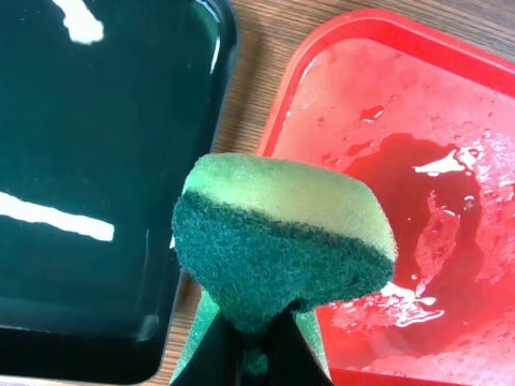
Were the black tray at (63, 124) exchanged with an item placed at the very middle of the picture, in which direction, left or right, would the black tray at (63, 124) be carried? Right
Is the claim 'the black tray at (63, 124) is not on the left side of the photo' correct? No
